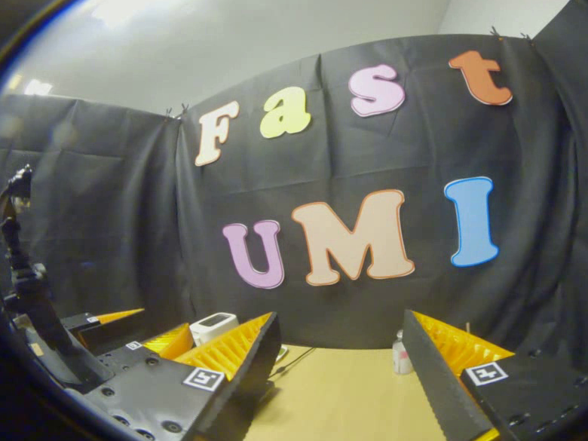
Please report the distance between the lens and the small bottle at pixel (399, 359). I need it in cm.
About 52.0 cm.
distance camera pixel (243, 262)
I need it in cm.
About 95.0 cm.
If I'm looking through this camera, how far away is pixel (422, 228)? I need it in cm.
About 63.4 cm.
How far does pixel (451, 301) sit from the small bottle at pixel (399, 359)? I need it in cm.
About 26.4 cm.
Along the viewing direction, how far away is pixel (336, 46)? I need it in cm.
About 76.3 cm.
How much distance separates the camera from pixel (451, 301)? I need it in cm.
About 59.4 cm.
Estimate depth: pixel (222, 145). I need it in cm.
About 99.5 cm.
